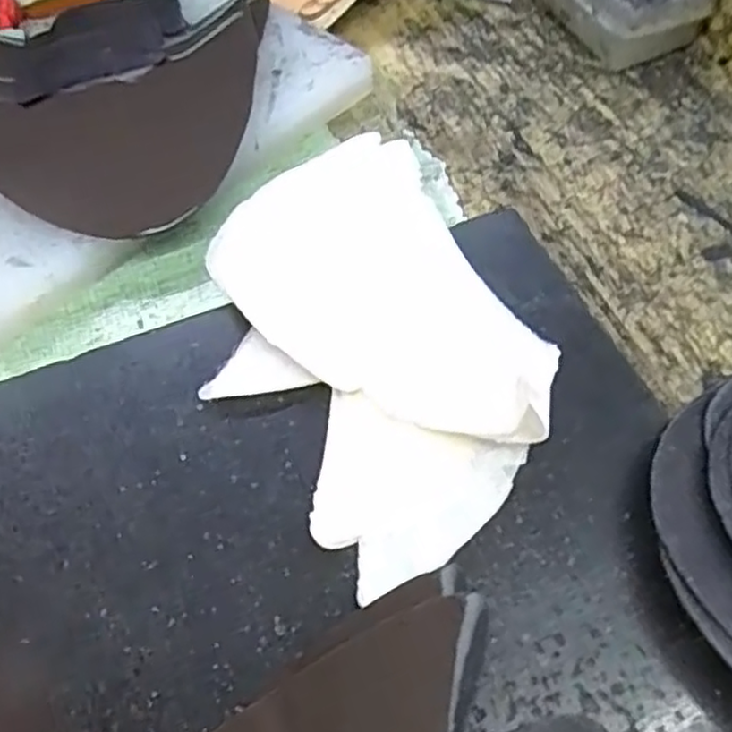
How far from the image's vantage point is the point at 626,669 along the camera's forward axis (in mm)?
245

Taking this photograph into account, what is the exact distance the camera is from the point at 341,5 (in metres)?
0.470

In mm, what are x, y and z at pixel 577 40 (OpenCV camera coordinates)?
(142, -218, 462)

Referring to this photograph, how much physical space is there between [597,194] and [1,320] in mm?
337

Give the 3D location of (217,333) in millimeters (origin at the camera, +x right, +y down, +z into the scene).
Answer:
(-71, -16, 329)

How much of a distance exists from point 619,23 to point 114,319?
34.5 centimetres

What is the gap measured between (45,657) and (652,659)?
223 mm

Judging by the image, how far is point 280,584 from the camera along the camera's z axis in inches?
10.57

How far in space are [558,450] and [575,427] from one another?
0.045 ft

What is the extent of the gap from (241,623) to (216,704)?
0.029m

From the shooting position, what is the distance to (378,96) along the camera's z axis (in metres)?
0.455

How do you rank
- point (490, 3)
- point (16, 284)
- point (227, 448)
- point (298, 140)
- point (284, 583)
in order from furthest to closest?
point (490, 3) → point (298, 140) → point (16, 284) → point (227, 448) → point (284, 583)

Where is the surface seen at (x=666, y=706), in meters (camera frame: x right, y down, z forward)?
(0.104, 0.118, 0.238)

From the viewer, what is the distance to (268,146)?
41.8cm

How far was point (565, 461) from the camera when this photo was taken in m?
0.288

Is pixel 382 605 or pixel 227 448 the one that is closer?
pixel 382 605

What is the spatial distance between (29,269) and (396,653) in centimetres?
27.1

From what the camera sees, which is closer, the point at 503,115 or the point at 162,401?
the point at 162,401

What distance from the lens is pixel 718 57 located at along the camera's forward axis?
43.9 cm

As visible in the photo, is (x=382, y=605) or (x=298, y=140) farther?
(x=298, y=140)

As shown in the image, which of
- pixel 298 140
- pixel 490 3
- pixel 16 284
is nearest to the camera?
pixel 16 284

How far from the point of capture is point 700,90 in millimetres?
431

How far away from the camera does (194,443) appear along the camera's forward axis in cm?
30.1
